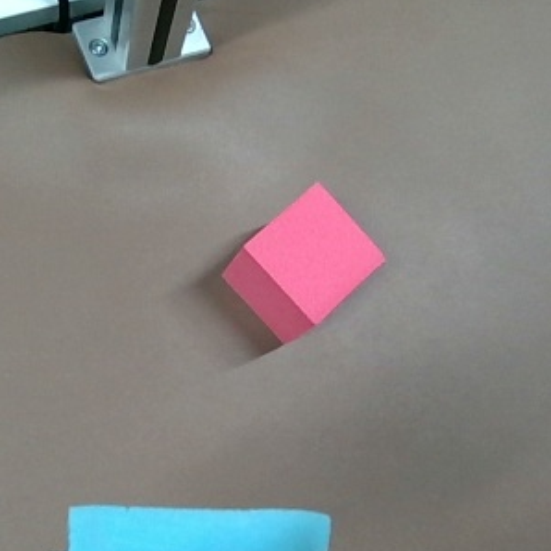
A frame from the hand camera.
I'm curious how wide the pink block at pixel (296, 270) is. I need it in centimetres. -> 7.8
